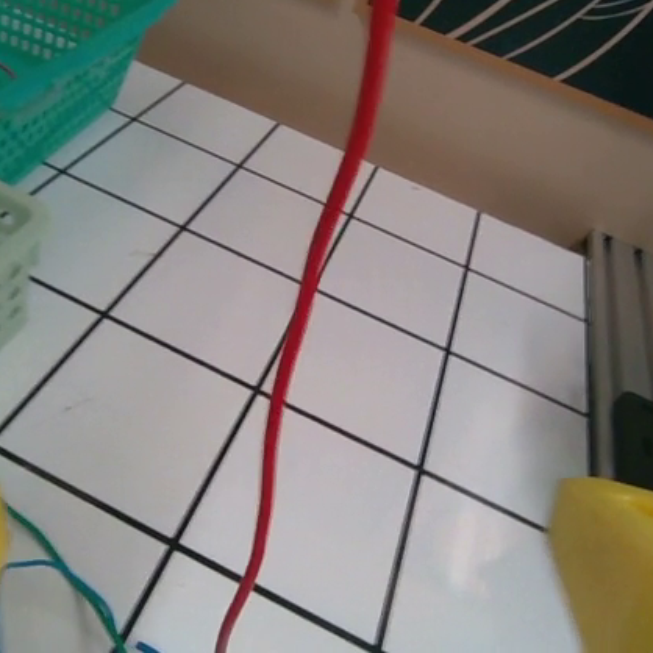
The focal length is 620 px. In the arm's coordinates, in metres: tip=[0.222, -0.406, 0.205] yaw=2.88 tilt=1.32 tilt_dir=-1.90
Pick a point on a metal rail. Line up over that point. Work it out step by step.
Metal rail: pixel (606, 356)
Where the gripper would land: below the picture
Error right in the picture: about 0.299 m
Error up in the picture: about 0.255 m
Picture right, in the arm's axes = (cos(yaw), sin(yaw)) = (cos(2.88), sin(2.88)) = (-0.966, 0.259)
Picture up, in the arm's axes = (-sin(yaw), cos(yaw)) = (-0.259, -0.966)
Move = error right * picture right + error up * picture up = 0.299 * (-0.966, 0.259) + 0.255 * (-0.259, -0.966) = (-0.355, -0.169) m
New position = tip + move = (0.222, -0.406) + (-0.355, -0.169) = (-0.133, -0.575) m
Length of the move = sqrt((-0.355)^2 + (-0.169)^2) = 0.393 m
Lined up to begin with (within 0.02 m)? 0.393 >= 0.02, so no
